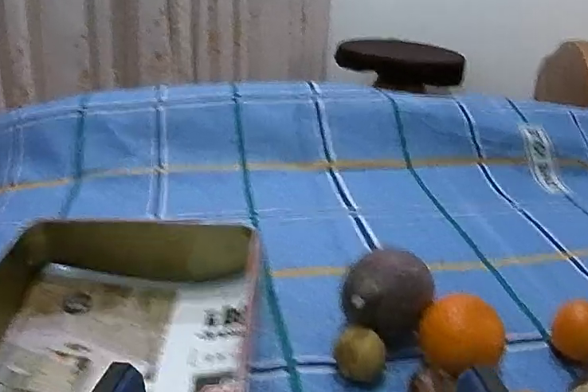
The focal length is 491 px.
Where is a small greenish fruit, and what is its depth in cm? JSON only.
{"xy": [359, 352], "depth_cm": 22.9}
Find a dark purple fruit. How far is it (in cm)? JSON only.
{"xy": [389, 287], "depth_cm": 24.1}
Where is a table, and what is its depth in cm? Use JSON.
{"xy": [174, 136], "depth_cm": 44.8}
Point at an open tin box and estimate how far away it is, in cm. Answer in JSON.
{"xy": [132, 249], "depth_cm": 28.7}
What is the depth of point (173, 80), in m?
1.504
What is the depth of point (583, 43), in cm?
135.4
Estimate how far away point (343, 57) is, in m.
2.099
